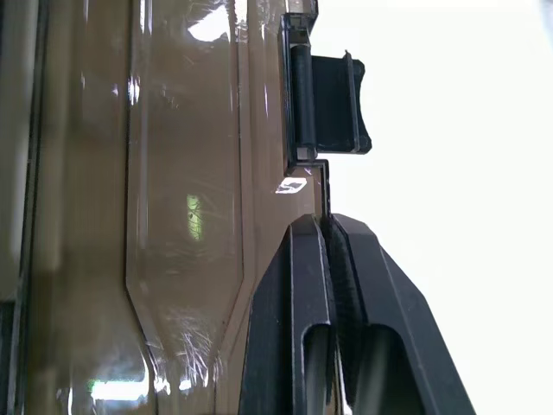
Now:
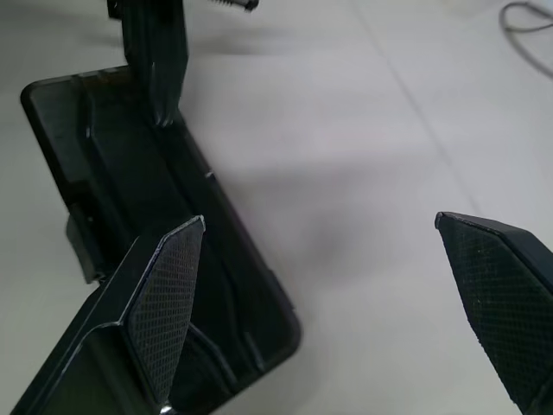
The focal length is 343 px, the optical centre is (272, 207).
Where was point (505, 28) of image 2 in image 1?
out of view
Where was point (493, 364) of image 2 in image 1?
on the gripper
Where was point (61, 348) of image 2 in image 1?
on the gripper
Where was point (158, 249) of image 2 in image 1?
on the gripper
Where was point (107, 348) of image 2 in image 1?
on the gripper
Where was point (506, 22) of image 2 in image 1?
out of view
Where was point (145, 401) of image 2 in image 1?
on the gripper
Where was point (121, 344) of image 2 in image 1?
on the gripper
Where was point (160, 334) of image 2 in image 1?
on the gripper
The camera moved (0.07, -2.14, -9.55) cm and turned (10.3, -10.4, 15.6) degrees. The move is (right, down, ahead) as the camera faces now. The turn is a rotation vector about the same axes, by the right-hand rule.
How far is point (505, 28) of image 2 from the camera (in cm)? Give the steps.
In image 1: out of view, so can't triangulate
Depth by eye ~ 50.8 cm
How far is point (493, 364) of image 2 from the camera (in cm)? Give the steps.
In image 1: it moves with the camera, so can't triangulate
Depth by eye ~ 7.5 cm
